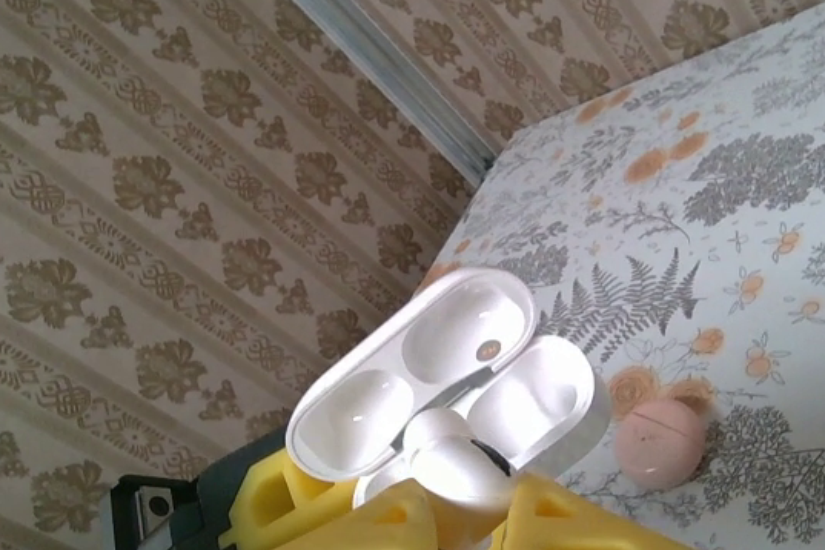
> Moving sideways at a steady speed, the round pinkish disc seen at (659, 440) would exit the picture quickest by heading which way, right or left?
Right
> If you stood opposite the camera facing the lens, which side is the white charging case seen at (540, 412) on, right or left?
Left
